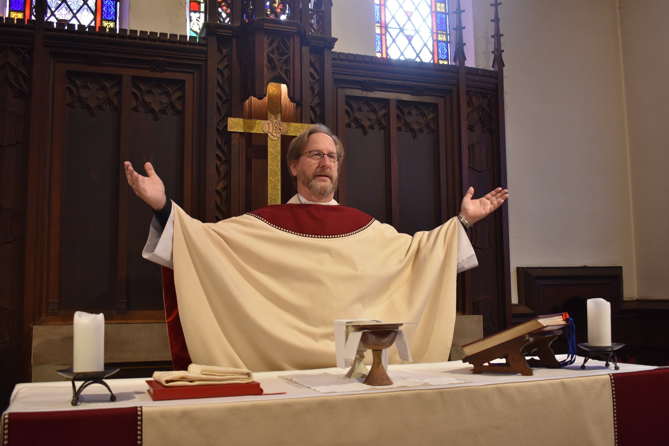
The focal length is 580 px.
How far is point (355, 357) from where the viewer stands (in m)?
2.25

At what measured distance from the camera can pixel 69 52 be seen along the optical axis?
4059 millimetres

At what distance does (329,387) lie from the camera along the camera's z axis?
2.02 m

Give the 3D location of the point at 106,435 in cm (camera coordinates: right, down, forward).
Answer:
(-63, 59, 162)

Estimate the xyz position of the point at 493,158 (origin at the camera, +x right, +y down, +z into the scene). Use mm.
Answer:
(1357, -554, 4973)

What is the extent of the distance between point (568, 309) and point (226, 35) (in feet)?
13.4

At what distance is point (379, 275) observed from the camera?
3602 millimetres

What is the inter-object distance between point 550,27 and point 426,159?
7.60ft

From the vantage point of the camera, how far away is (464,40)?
5.87 metres

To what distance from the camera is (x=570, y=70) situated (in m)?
5.95

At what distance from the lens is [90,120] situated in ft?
13.6

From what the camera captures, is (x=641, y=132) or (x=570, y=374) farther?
(x=641, y=132)

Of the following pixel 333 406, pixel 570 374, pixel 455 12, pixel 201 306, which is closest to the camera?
pixel 333 406

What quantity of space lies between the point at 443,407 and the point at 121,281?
2.78m

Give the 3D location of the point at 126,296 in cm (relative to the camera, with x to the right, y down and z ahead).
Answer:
(-145, 51, 405)

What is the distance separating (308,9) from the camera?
4.46 m

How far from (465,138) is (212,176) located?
2.10m

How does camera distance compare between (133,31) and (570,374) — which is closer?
(570,374)

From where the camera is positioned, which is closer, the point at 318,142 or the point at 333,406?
the point at 333,406

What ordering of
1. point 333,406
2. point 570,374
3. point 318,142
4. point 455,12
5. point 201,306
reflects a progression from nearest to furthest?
1. point 333,406
2. point 570,374
3. point 201,306
4. point 318,142
5. point 455,12

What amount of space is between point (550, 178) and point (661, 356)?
200 centimetres

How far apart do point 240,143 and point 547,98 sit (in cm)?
330

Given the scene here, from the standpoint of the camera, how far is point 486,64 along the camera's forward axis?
225 inches
